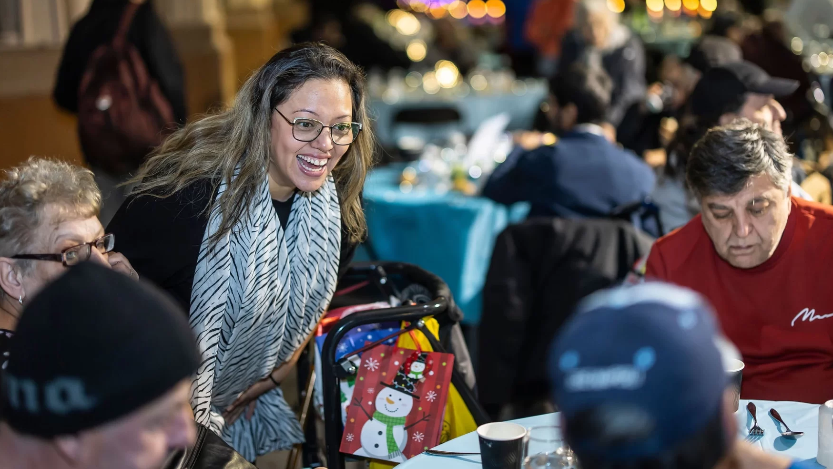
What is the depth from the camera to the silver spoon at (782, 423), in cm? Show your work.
Edge pixels: (769, 409), (801, 435)
True span across the view ≈ 7.8 cm
Span in the image = √((801 - 769)² + (435 - 409)²) = 41 px
Focal length ≈ 910 px
Depth = focal length · true span / span in the image = 910 · 7.8 / 41 = 173.1 cm
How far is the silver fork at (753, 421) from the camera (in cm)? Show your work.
Edge pixels: (753, 402), (755, 440)
True span across the view ≈ 7.2 cm
Span in the image = √((755 - 753)² + (440 - 402)²) = 38 px
Depth = focal length · true span / span in the image = 910 · 7.2 / 38 = 172.4 cm
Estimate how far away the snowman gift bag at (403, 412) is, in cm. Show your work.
Edge pixels: (408, 348), (386, 460)
True span across the view ≈ 25.4 cm
Span in the image = √((408 - 386)² + (460 - 348)²) = 114 px
Depth = focal length · true span / span in the image = 910 · 25.4 / 114 = 202.8 cm
